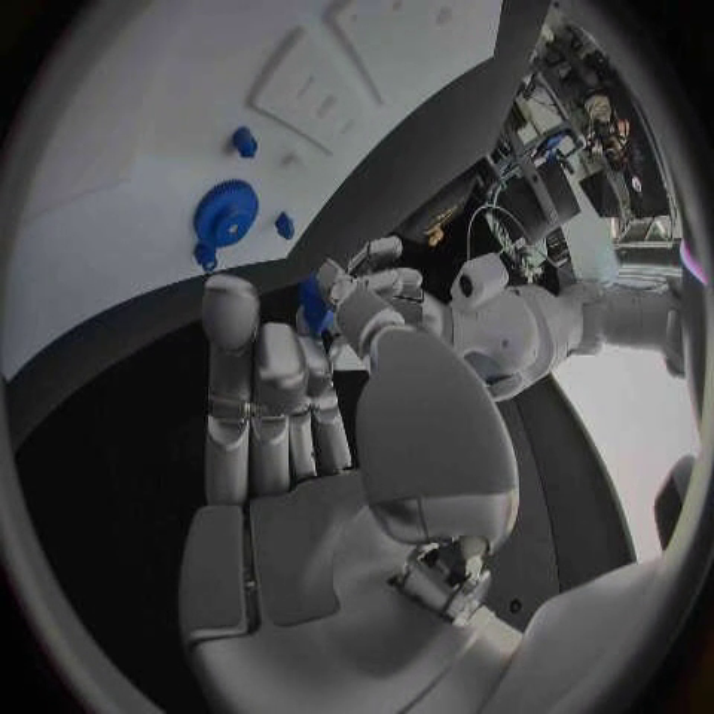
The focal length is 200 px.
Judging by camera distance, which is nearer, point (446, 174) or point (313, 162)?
point (313, 162)

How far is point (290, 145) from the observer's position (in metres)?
0.130

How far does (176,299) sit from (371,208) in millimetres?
367

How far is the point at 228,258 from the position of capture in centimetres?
20.0

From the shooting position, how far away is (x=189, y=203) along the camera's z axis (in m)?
0.107

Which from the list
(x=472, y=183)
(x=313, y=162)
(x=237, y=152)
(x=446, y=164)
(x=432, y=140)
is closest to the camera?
(x=237, y=152)

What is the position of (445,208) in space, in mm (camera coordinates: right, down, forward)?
(699, -880, 1235)

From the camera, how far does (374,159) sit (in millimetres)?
226

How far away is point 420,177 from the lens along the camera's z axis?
1.159 ft

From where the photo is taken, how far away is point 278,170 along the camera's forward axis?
0.147 m

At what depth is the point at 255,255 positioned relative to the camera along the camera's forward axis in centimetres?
23.8

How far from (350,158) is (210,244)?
6.72 inches

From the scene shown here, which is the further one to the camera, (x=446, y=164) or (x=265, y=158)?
(x=446, y=164)

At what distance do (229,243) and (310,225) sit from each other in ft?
0.526

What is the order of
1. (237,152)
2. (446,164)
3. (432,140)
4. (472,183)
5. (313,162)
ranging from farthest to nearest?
(472,183), (446,164), (432,140), (313,162), (237,152)

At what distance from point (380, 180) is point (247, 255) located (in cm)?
23.4

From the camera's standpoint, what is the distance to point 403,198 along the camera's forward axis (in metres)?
0.416

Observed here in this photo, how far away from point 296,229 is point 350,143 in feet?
0.409

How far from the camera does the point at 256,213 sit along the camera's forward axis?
0.158 m

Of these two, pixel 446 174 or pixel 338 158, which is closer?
pixel 338 158

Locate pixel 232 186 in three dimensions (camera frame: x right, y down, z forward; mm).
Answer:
(-94, -108, 121)

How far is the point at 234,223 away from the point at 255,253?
0.101 m

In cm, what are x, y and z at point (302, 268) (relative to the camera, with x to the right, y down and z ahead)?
(-10.6, -15.6, 41.7)
